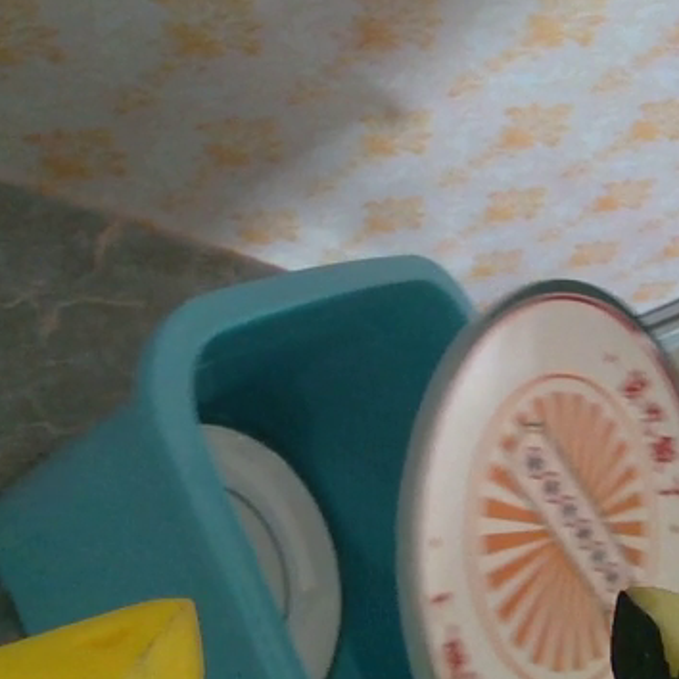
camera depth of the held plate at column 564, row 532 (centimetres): 28.1
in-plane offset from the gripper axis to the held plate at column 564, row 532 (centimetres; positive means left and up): -5.7, -11.1
